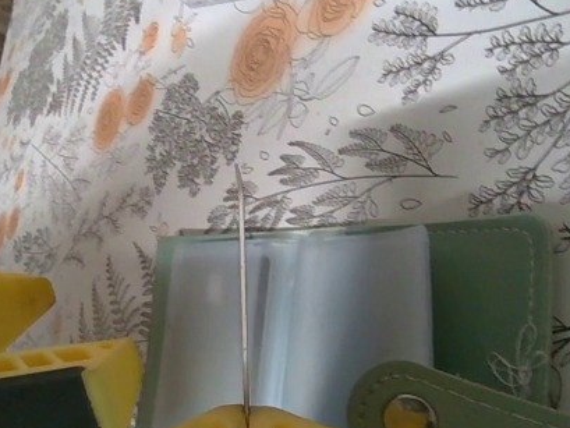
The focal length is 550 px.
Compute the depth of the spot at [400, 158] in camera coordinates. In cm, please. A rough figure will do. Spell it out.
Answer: Sixteen centimetres
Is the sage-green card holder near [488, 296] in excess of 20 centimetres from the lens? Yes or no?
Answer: No
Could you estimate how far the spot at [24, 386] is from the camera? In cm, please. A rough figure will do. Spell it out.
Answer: Fourteen centimetres
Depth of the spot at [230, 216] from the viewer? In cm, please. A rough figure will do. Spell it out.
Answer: Twenty-one centimetres
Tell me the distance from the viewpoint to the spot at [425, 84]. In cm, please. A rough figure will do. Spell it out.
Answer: Sixteen centimetres
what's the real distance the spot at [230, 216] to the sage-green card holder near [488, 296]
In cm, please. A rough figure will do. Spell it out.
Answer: Eleven centimetres
